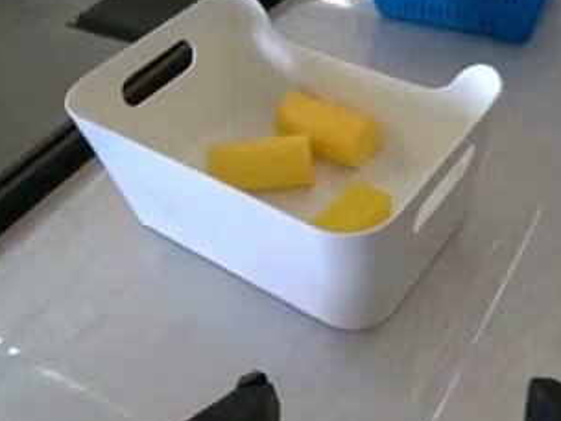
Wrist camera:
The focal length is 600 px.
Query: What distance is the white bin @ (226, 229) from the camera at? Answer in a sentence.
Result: Measured from the camera, the white bin @ (226, 229) is 11.8 in away.
